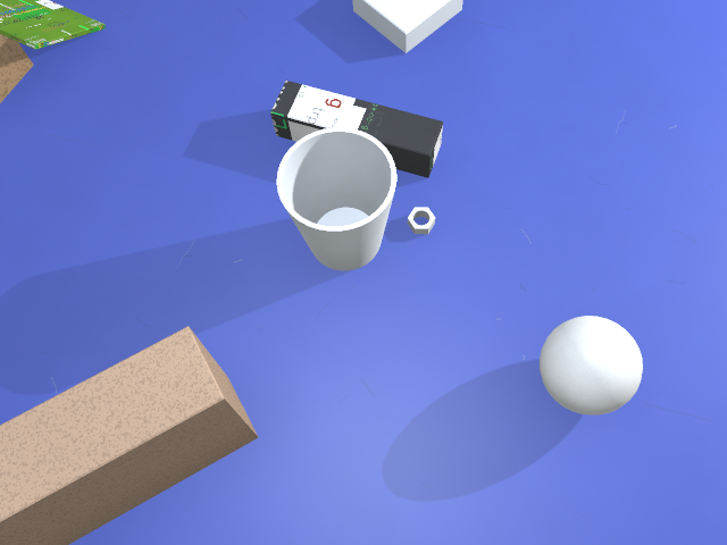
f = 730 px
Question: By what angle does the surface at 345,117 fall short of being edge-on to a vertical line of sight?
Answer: About 90 deg

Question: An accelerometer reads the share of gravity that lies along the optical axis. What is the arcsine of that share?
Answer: About 66 deg

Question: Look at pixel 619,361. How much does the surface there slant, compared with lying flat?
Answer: About 22 deg

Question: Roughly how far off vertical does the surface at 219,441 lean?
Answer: About 0 deg

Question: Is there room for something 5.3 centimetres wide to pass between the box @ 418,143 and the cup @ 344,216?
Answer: No

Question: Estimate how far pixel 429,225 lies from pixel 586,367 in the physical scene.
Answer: About 14.4 centimetres

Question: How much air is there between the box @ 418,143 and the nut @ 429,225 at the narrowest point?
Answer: About 2.7 centimetres

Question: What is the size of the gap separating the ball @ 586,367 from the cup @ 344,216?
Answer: About 11.7 centimetres

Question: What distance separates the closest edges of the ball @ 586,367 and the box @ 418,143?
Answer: About 13.9 centimetres

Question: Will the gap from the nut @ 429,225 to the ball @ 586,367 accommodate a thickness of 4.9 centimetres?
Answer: Yes

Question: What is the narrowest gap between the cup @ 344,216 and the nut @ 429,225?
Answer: About 1.7 centimetres

